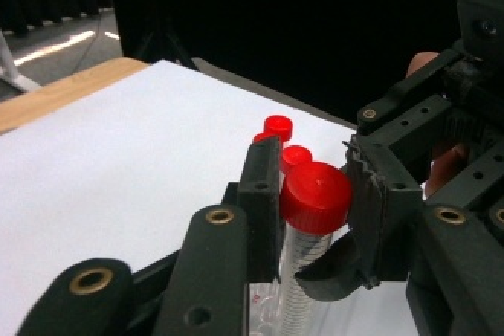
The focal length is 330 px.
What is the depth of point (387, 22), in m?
0.826
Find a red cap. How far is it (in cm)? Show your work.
Location: (316, 187)
Edge pixels: (305, 231), (325, 163)
Size in the image = √((325 − 305)² + (231 − 163)²) = 71 px
True size ≈ 2.1 cm
Distance from the camera = focal length × true size ÷ size in the image = 330 × 2.1 ÷ 71 = 9.8 cm
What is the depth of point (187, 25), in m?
1.316
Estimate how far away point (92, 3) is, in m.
2.172
